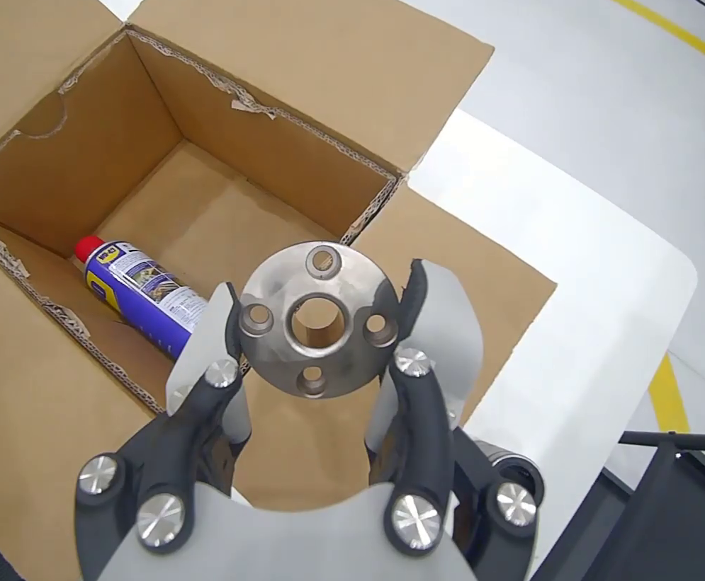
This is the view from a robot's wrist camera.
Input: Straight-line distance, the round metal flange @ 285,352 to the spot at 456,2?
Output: 78.0 inches
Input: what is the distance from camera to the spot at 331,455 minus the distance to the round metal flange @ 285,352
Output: 3.7 inches
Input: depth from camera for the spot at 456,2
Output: 59.2 inches
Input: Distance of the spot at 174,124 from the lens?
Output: 15.3 inches
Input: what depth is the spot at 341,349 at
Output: 4.3 inches
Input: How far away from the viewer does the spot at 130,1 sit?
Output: 18.4 inches
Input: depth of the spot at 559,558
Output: 32.7 inches
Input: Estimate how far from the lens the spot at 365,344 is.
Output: 4.3 inches
